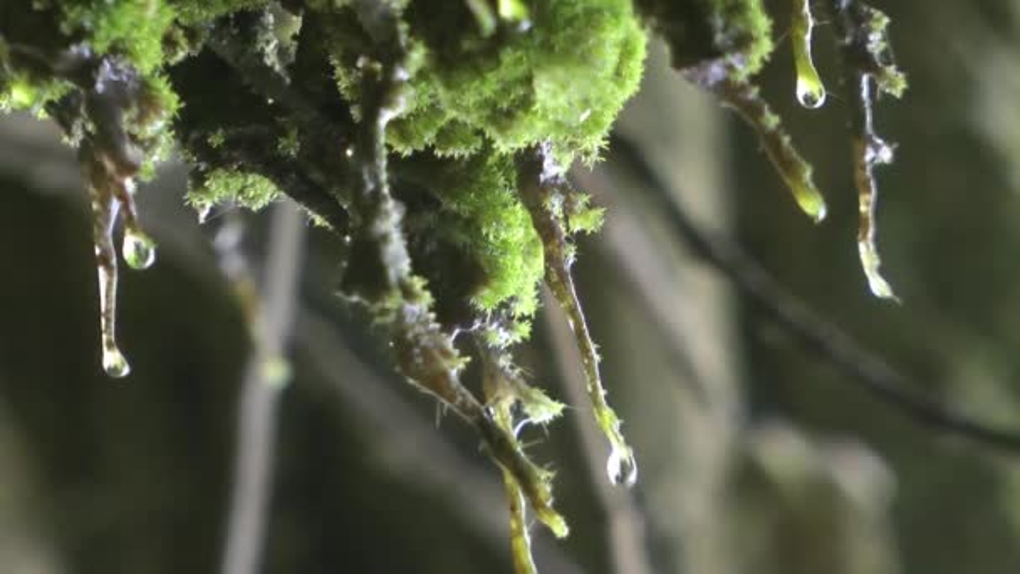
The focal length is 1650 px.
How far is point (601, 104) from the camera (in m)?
0.17
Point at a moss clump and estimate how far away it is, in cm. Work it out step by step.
Pixel: (492, 230)
Edges: (463, 160), (525, 316)
Size in the image = √((525 − 463)² + (316 − 160)²) = 168 px
Real size ≈ 1.8 cm
Depth = focal length × real size ÷ size in the image = 1650 × 1.8 ÷ 168 = 17.7 cm
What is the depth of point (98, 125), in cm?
16.2
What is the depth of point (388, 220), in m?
0.16
